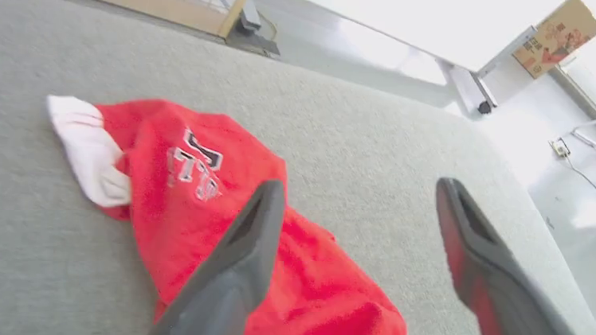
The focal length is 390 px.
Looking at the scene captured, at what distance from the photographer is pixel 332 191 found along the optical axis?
329 millimetres

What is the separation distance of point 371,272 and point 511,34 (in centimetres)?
154.2

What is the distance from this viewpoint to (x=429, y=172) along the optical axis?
434mm

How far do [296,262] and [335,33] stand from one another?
1.12m

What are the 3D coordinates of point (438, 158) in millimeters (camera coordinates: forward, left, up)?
(467, -170, 11)

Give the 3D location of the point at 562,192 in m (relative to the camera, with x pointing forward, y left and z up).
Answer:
(1.731, -1.245, -0.117)

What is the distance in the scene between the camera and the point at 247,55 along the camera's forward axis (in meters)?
0.38

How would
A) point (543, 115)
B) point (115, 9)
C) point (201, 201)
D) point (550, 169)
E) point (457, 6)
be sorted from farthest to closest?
point (543, 115) → point (550, 169) → point (457, 6) → point (115, 9) → point (201, 201)

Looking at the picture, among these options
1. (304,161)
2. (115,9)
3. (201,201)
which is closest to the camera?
(201,201)

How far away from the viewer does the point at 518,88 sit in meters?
2.19

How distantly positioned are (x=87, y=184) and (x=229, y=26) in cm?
77.5

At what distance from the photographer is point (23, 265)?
0.626ft

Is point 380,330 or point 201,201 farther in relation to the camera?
point 201,201

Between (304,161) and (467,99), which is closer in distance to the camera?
(304,161)

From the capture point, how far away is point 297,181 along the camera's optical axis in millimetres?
314

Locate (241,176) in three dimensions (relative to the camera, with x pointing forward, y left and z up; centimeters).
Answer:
(26.0, 3.7, -0.5)

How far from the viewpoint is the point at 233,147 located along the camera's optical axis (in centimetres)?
27.1

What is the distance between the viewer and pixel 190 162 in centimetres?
23.6

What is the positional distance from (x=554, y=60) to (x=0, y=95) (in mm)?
3020

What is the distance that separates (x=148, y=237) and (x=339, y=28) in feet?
3.86

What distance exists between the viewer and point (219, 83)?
33.4 centimetres

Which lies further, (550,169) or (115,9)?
(550,169)
